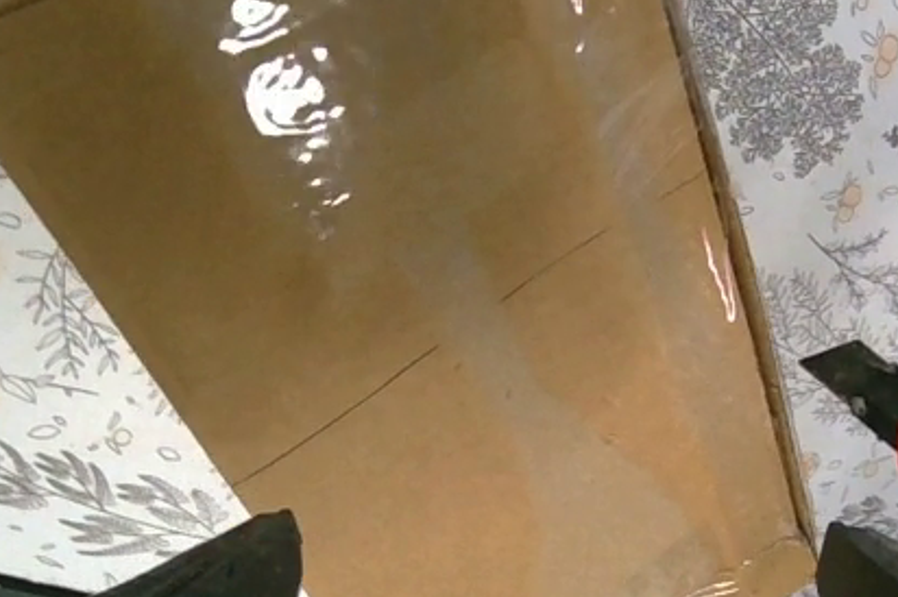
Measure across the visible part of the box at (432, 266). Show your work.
Real span ≈ 11.0 cm
Edge pixels: (189, 422), (696, 98)
Span in the image = √((696 − 189)² + (422 − 98)²) = 602 px
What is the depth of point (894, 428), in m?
0.228
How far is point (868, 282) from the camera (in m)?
0.430
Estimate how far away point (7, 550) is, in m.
0.321
